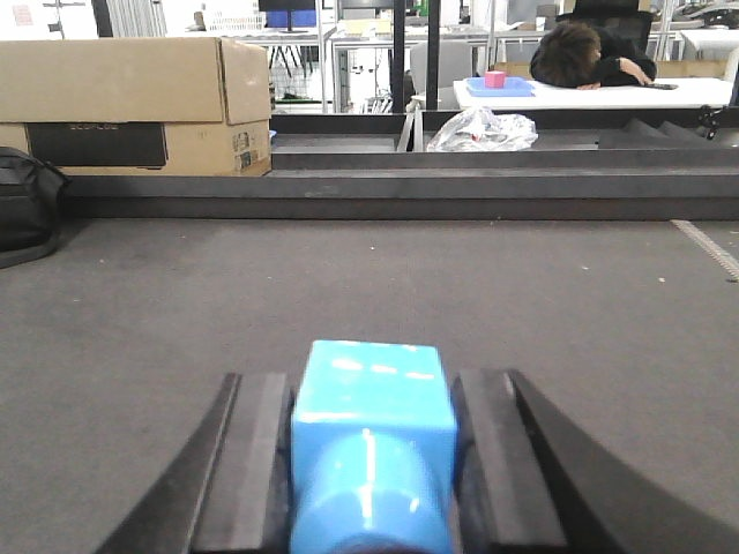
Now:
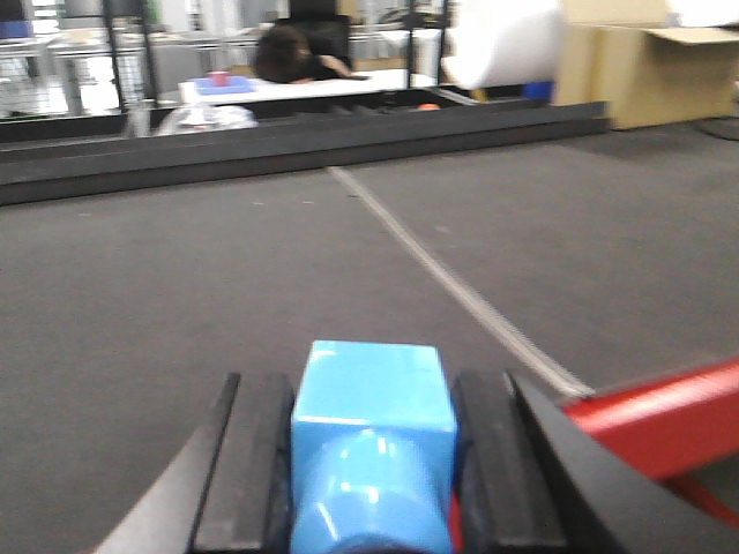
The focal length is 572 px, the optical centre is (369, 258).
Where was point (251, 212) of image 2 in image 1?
[566, 269]
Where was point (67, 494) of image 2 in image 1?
out of view
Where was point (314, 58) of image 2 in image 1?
[609, 60]
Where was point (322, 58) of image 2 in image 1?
[620, 61]
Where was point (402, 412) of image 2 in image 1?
moved
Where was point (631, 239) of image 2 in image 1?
out of view
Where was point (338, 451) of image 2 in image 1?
moved
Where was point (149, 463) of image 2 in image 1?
out of view
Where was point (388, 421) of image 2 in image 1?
moved
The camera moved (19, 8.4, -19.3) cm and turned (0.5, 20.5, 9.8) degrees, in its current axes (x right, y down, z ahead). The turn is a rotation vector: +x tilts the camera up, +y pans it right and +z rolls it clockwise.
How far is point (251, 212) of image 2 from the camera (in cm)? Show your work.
Same point in image 1: (566, 269)
Lens distortion: small
Corrected for the turn = (566, 269) rotated by (-0.5, -20.5, -9.8) degrees = (354, 258)
Shift in x = 354 - 251 = 103 px
Pixels from centre = 354 - 369 = -15 px
Depth = (focal length * move right - pixels from centre * move ahead) / shift = (572 * 19 - (-15) * (-19.3)) / 103 = (10868 - 289.5) / 103 = 10578.5 / 103 = 102.7 cm
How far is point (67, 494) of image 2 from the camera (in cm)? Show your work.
Same point in image 1: out of view, so can't triangulate
Depth ~ 46.9 cm
